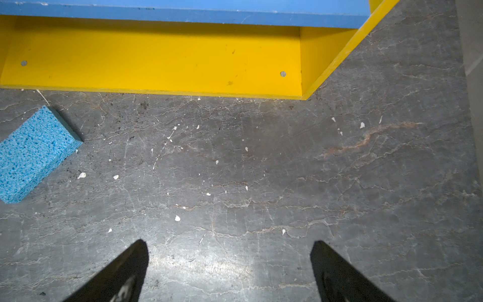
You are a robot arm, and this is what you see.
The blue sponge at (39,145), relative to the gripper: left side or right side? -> left
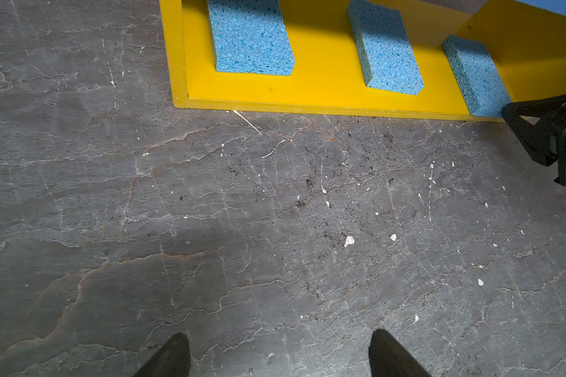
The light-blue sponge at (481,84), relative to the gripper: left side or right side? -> right
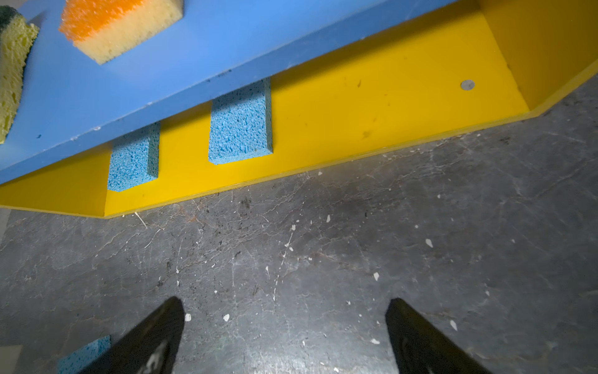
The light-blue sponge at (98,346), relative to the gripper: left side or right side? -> left
